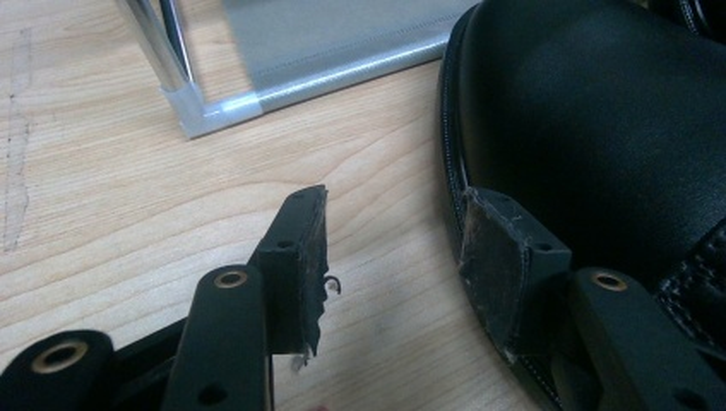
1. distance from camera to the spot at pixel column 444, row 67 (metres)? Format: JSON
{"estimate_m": 0.17}
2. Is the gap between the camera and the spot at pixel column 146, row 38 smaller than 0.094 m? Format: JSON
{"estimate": false}
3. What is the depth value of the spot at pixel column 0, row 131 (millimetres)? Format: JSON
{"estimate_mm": 179}
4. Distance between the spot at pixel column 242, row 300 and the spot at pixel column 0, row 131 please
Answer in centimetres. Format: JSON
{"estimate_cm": 20}
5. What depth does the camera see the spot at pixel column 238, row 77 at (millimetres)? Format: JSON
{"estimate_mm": 190}
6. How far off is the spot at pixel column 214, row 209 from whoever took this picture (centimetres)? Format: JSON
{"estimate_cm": 15}
